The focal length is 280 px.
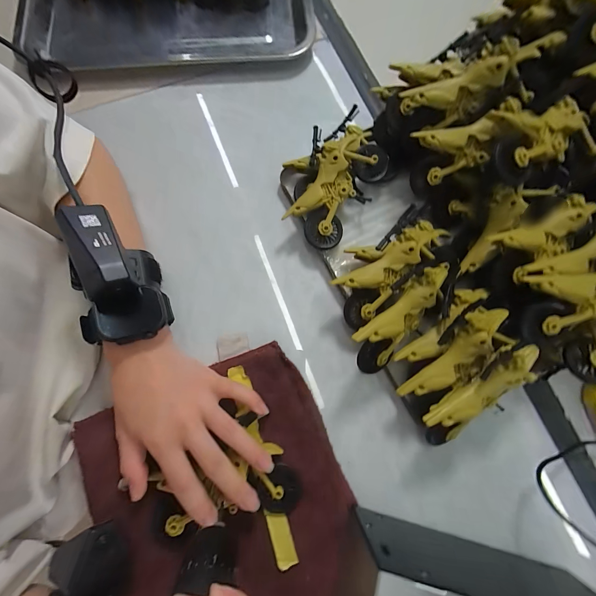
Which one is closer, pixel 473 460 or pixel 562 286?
pixel 562 286

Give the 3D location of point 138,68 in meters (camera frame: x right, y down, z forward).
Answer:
(-0.187, -0.269, 0.330)

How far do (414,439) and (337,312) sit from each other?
13.5cm

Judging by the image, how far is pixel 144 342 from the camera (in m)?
0.231

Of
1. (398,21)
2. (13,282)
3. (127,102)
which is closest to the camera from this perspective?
(13,282)

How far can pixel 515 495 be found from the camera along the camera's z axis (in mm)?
249

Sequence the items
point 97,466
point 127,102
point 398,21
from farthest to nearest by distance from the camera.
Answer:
1. point 398,21
2. point 127,102
3. point 97,466

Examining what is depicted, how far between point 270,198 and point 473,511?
0.351 metres

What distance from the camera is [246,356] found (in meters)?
0.265

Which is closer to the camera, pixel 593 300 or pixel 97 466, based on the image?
pixel 593 300

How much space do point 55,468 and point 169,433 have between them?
0.358ft

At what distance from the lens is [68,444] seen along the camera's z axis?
9.98 inches

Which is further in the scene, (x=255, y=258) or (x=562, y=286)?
(x=255, y=258)

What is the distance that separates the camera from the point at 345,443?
9.92 inches

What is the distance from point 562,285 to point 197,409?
0.976 ft

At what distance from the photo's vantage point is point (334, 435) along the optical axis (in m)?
0.253

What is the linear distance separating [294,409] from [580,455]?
267 mm

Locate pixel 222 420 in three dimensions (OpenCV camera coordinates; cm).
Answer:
(-6.0, 9.7, 22.3)

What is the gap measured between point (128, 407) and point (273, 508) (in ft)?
0.469

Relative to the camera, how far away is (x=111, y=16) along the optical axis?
34.6 centimetres

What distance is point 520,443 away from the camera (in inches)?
10.19

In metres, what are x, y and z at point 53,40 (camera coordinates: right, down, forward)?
(-0.300, -0.316, 0.346)

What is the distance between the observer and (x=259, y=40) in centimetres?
35.5
